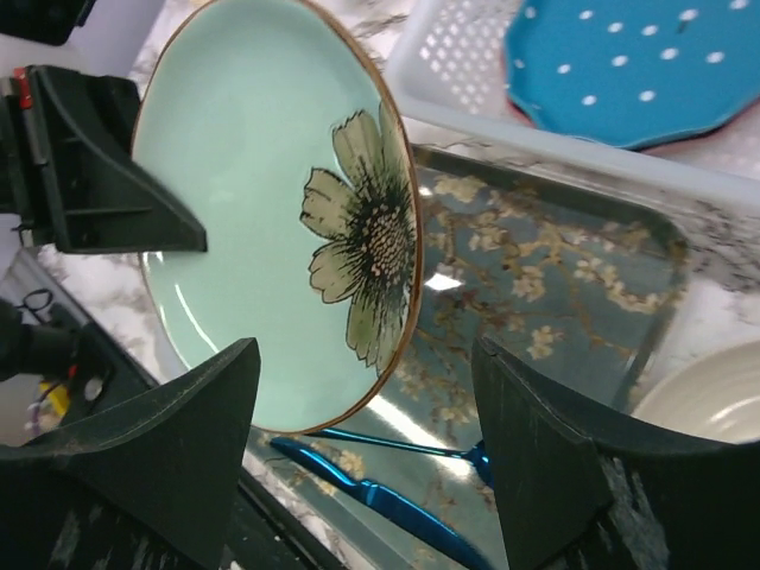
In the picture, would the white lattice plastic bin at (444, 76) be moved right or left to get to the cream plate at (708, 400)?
right

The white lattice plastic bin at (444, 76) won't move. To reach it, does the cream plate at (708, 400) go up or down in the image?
up

